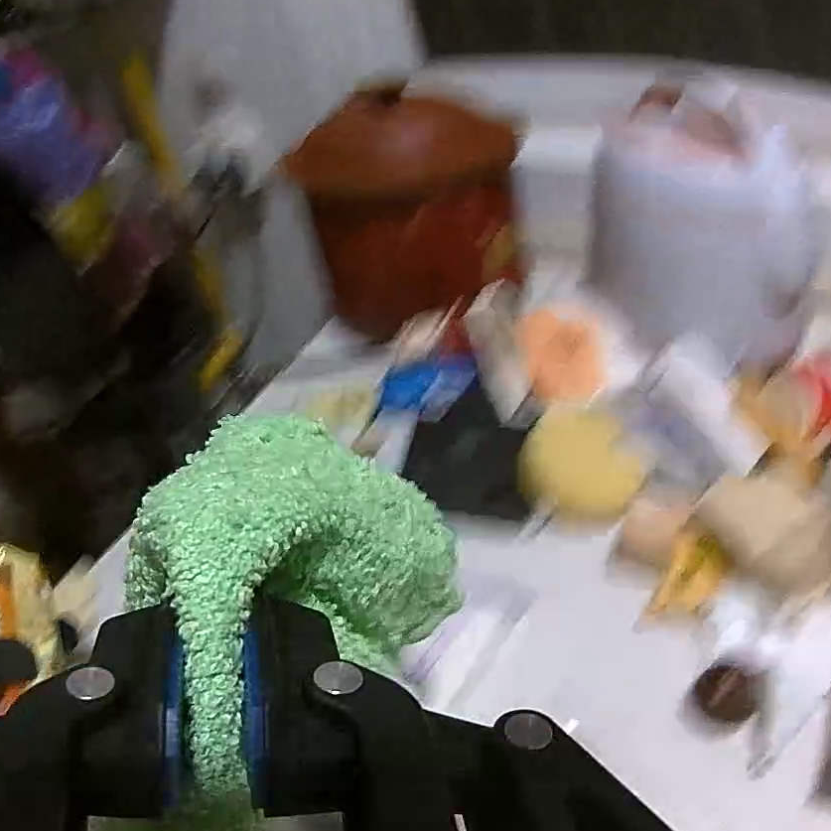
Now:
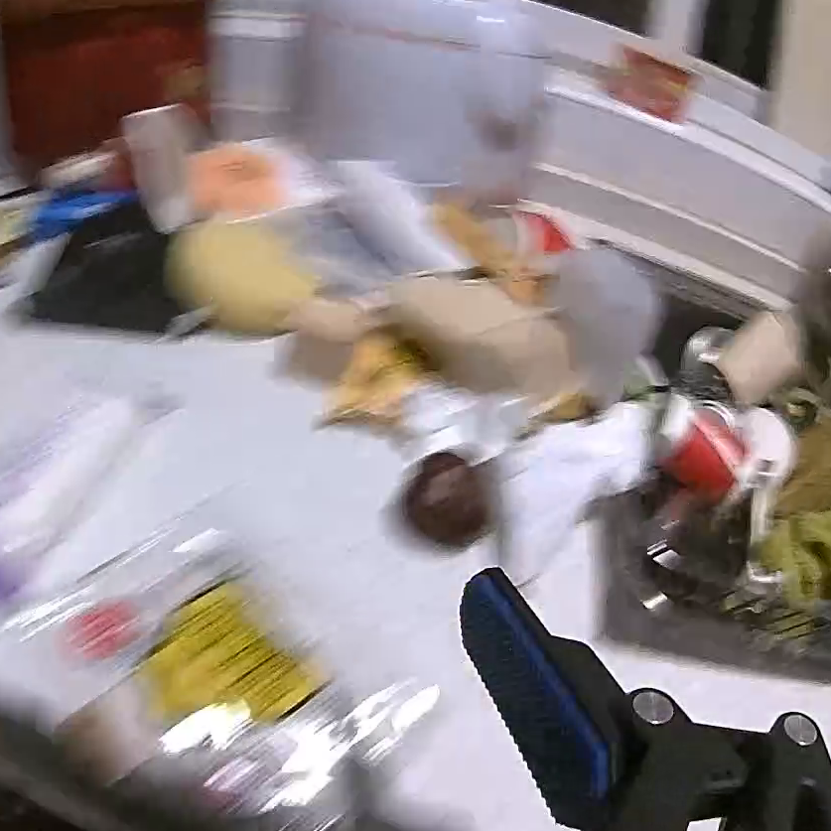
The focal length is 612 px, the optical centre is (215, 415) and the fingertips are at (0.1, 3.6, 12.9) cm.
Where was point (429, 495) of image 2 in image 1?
[713, 698]
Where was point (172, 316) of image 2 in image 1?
[523, 516]
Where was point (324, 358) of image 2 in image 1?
[645, 557]
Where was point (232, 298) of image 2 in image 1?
[570, 498]
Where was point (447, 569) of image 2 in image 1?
[718, 750]
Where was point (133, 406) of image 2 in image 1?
[498, 618]
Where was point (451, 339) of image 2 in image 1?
[744, 552]
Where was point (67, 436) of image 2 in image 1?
[447, 648]
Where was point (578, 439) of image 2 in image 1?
out of view
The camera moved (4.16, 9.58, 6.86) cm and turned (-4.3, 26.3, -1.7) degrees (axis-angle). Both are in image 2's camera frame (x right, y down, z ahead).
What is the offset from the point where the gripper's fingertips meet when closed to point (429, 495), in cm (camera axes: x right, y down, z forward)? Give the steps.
Match in image 1: (713, 698)
Lens distortion: too large to triangulate
Depth ≈ 23.6 cm
Right of the camera ≈ 8.7 cm
Down from the camera ≈ 3.2 cm
From the fingertips = (right, down, depth) - fingertips = (8.7, 3.2, 23.6) - (0.1, 3.6, 12.9) = (8.6, -0.4, 10.7) cm
If I closed now, would that point be between the fingertips? no
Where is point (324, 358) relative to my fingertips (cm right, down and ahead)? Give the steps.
Match in image 1: (645, 557)
Lens distortion: too large to triangulate
Depth ≈ 31.0 cm
Right of the camera = (x - centre x) · depth / focal length = (324 - 215) · 31.0 / 612 = 5.5 cm
Down from the camera = (y - centre y) · depth / focal length = (358 - 415) · 31.0 / 612 = -2.9 cm
From the fingertips = (right, down, depth) - fingertips = (5.5, -2.9, 31.0) - (0.1, 3.6, 12.9) = (5.4, -6.5, 18.1) cm
If I closed now, would that point be between the fingertips? no
